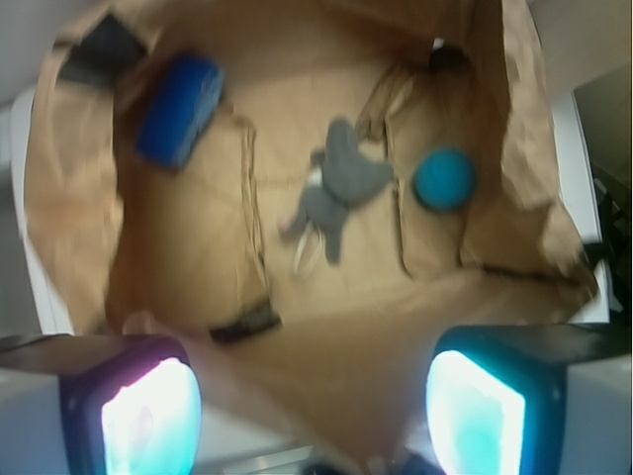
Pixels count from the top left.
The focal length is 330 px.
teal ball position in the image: (444, 178)
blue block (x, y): (179, 110)
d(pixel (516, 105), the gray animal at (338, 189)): 10.2 cm.
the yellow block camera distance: Not in frame.
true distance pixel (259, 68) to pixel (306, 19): 4.5 cm.
